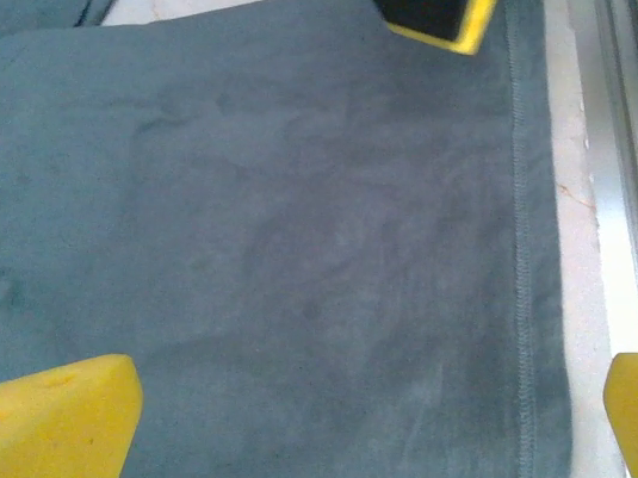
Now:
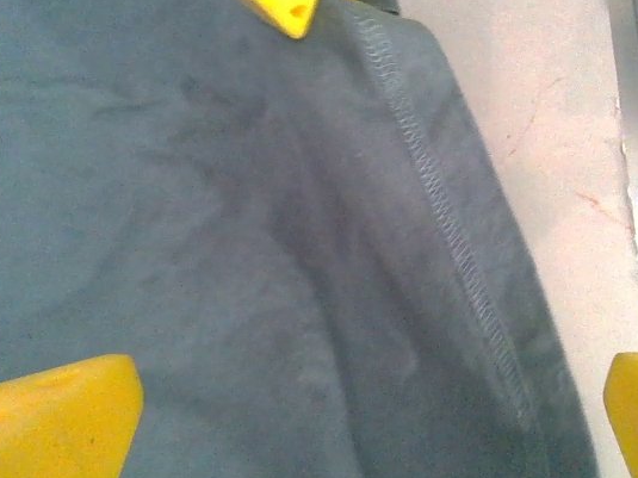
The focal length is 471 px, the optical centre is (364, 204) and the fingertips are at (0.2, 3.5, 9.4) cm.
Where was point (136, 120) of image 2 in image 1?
[180, 133]
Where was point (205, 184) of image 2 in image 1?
[239, 183]
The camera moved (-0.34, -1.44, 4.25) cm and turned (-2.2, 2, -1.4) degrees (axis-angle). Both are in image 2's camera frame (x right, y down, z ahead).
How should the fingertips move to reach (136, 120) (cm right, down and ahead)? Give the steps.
In image 1: (180, 133)
Lens distortion: small
Corrected for the turn = (180, 133) rotated by (2.2, -2, 1.4) degrees = (162, 108)
Shift in x = 162 - 136 = 26 px
Pixels from centre = 162 - 364 = -202 px
Depth = (focal length × move right - pixels from centre × move ahead) / shift = (471 × (-0.34) - (-202) × 4.25) / 26 = (-160.14 - (-858.5)) / 26 = 698.36 / 26 = 26.9 cm
Right of the camera = (x - centre x) × depth / focal length = (136 - 364) × 26.9 / 471 = -13.0 cm
Down from the camera = (y - centre y) × depth / focal length = (120 - 204) × 26.9 / 471 = -4.8 cm
From the fingertips = (right, down, depth) - fingertips = (-13.0, -4.8, 26.9) - (0.2, 3.5, 9.4) = (-13.2, -8.3, 17.5) cm
Would the fingertips close on that exact spot? no
